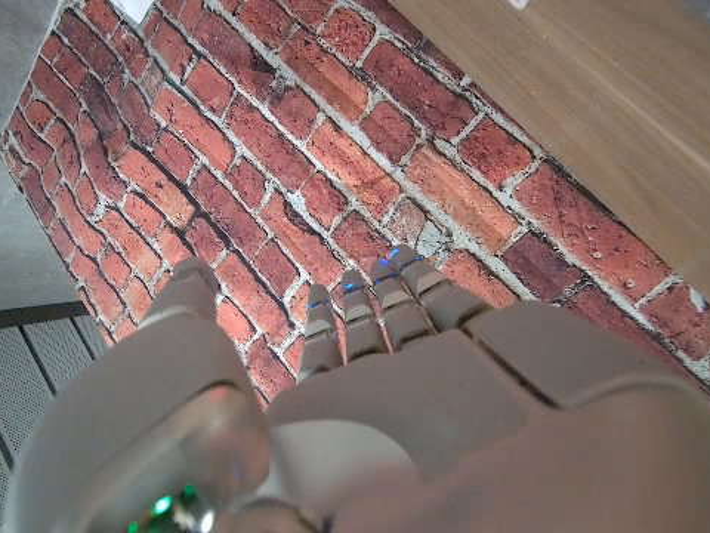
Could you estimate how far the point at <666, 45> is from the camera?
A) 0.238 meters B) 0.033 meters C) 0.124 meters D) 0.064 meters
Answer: A
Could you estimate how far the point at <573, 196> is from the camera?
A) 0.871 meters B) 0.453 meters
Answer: B
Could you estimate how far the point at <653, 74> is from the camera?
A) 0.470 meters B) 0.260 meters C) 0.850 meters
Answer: B
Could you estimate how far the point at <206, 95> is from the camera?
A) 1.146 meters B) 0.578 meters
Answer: B
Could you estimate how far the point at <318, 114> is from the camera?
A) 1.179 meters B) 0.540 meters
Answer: B
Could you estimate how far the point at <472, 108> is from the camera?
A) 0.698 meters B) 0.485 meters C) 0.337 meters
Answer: B
